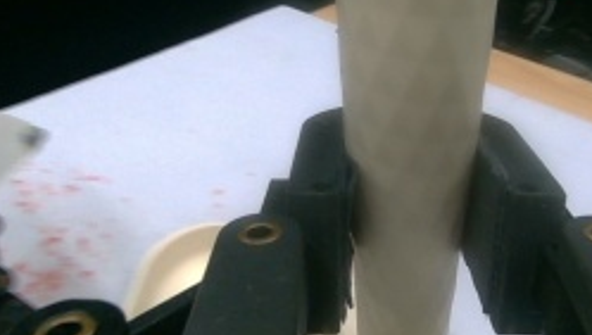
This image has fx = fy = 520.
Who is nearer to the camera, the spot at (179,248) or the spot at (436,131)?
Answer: spot at (436,131)
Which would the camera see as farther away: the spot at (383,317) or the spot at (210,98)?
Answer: spot at (210,98)
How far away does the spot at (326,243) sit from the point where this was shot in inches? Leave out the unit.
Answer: 3.1
